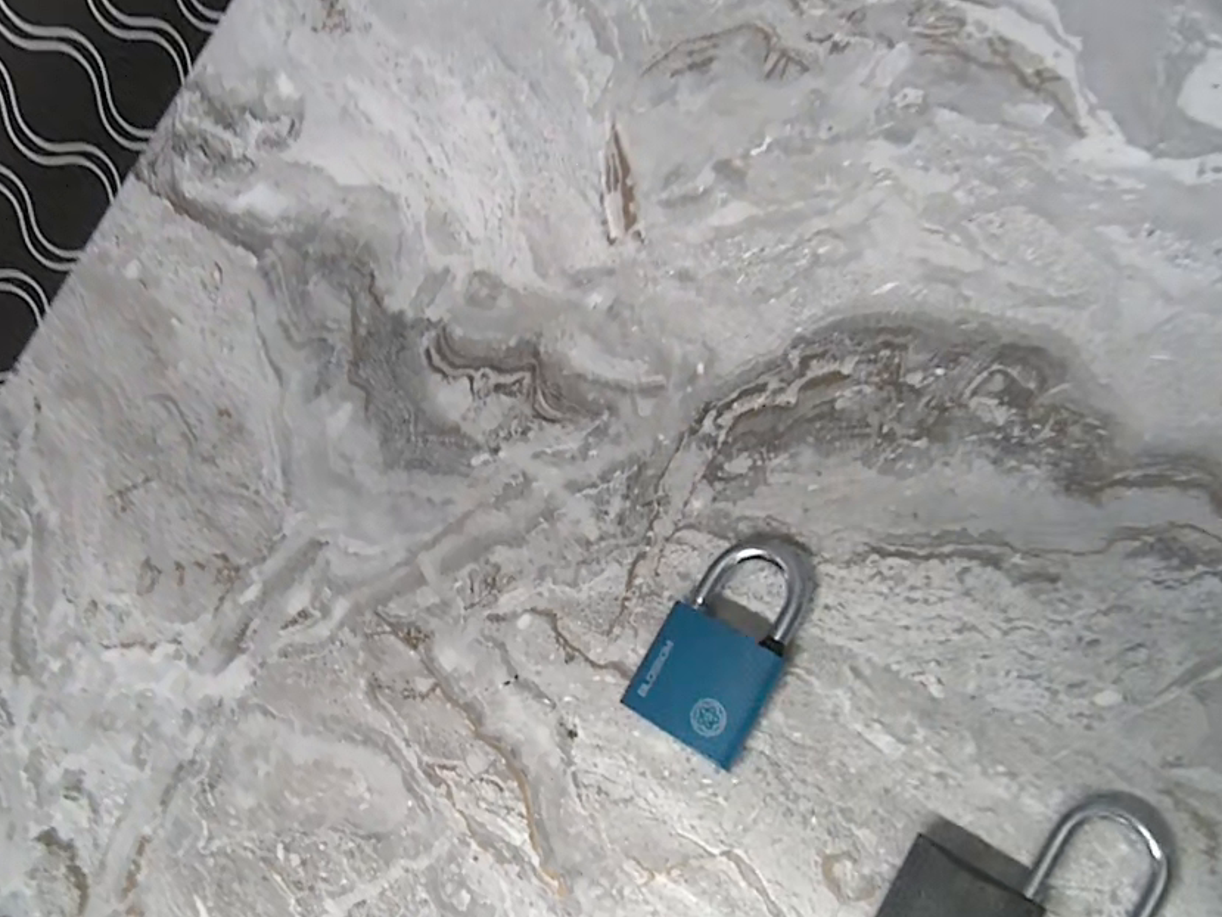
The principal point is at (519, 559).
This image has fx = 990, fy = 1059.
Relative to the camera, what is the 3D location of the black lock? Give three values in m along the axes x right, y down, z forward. (0.116, 0.082, 0.240)
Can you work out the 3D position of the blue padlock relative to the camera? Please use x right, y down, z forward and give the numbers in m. (0.063, 0.035, 0.285)
